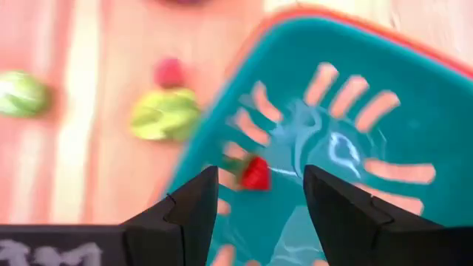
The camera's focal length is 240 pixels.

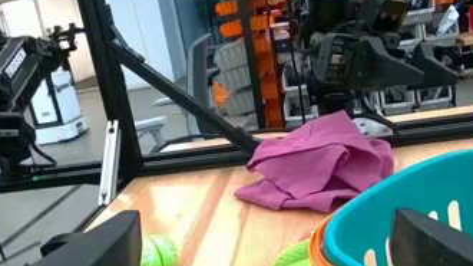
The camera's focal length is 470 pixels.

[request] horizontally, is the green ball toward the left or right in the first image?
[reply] left
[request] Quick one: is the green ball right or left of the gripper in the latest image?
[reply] left
